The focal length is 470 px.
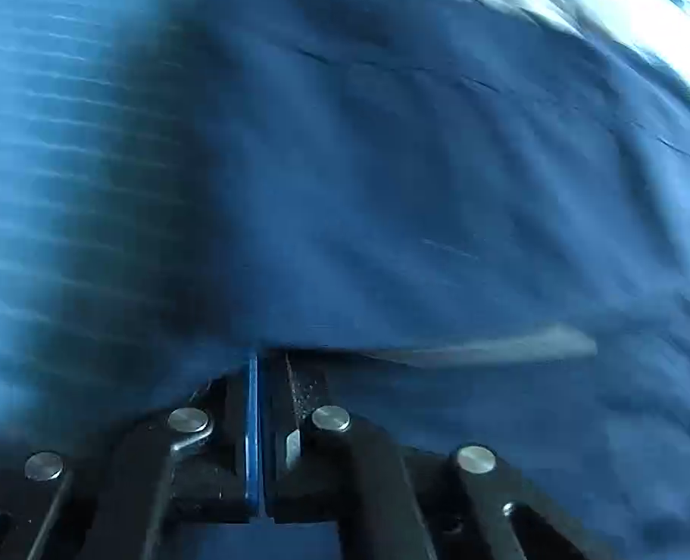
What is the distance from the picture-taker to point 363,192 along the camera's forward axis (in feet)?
0.505

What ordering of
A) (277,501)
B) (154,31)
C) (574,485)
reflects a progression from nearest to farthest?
(277,501), (574,485), (154,31)

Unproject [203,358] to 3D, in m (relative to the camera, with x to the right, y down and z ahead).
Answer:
(-0.037, 0.021, 0.118)

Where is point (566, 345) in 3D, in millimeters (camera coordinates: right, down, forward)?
(80, 25, 153)

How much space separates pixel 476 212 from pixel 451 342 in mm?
49

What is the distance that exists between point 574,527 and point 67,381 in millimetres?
119

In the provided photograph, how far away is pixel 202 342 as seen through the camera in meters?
0.120

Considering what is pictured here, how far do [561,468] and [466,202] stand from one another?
0.323 ft

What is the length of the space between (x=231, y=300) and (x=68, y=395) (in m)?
0.052

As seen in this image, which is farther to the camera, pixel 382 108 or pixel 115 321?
pixel 382 108

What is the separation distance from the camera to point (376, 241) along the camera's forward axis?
0.478 feet

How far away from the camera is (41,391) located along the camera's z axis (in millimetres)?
102

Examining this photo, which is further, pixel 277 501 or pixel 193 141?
pixel 193 141

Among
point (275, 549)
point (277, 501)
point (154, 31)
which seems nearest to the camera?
point (277, 501)

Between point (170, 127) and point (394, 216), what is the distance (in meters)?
0.085

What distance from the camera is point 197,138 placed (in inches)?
5.98

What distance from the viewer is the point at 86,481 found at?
0.063m

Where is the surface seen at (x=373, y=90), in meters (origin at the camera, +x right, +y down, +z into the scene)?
(0.013, -0.076, 0.180)

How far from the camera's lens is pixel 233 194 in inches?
5.65

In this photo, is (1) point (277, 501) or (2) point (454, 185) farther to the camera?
(2) point (454, 185)

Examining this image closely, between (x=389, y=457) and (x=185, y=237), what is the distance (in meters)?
0.092

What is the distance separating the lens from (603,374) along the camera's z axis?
15.3cm

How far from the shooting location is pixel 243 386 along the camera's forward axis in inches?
3.75
